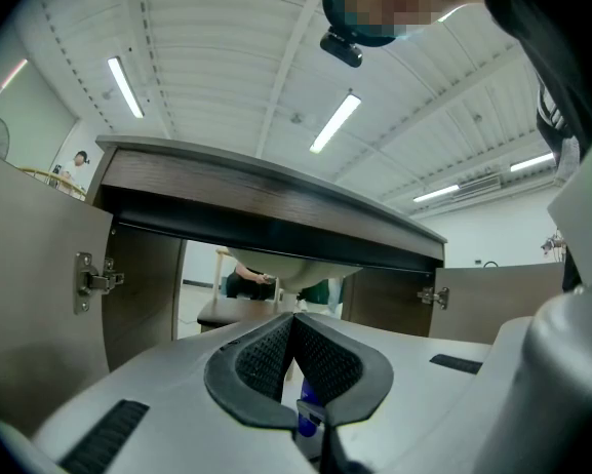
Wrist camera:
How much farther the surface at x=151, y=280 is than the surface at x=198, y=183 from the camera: 0.11 m.
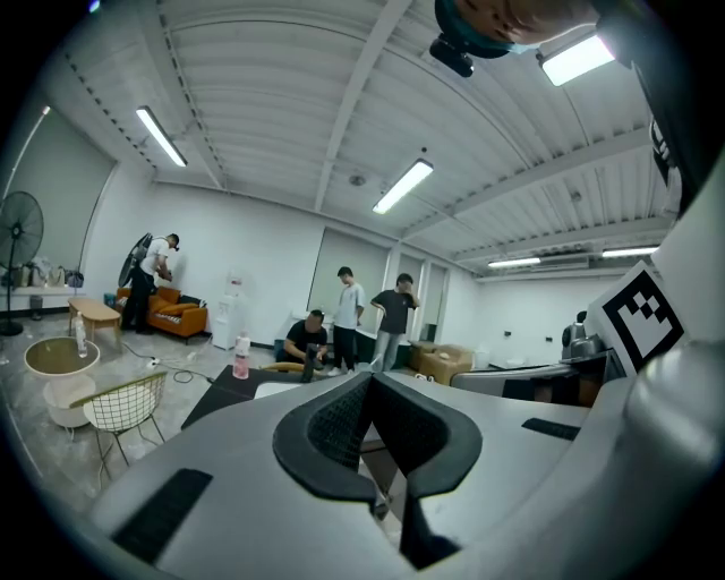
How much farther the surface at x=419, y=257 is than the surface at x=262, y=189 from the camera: 1.45 m.
